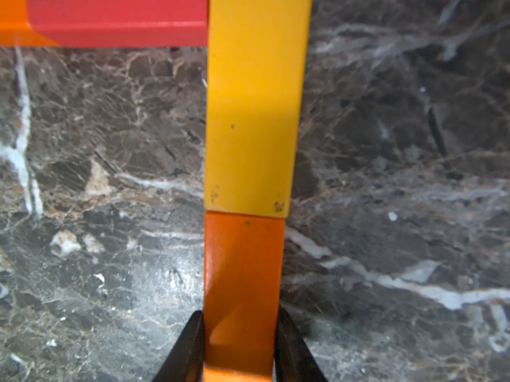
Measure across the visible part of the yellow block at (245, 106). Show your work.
True size ≈ 2.9 cm
Opposite edges: (207, 105), (299, 108)
Size in pixels = √((299 - 207)² + (108 - 105)²) = 92 px
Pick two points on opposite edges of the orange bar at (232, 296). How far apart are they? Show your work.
True size ≈ 2.8 cm
Opposite edges: (204, 296), (278, 297)
Size in pixels = √((278 - 204)² + (297 - 296)²) = 74 px
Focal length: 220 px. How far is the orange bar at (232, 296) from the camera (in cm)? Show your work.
Distance from the camera = focal length × true size / size in pixels = 220 × 2.8 / 74 = 8.3 cm
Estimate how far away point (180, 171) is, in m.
0.09
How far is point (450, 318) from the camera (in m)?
0.09
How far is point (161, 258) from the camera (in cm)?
9.8
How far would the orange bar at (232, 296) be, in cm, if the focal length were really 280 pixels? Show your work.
Distance from the camera = focal length × true size / size in pixels = 280 × 2.8 / 74 = 10.6 cm
